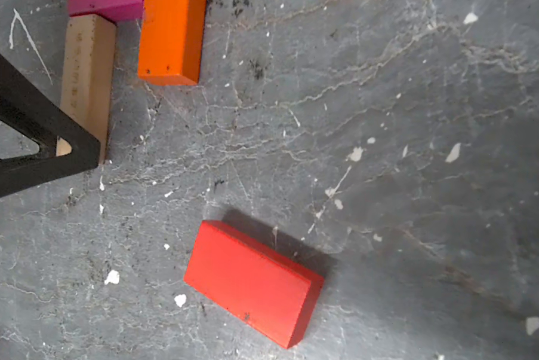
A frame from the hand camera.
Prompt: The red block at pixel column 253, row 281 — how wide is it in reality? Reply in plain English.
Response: Probably around 32 mm.

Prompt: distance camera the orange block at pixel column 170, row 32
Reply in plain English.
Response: Roughly 192 mm from the viewpoint.

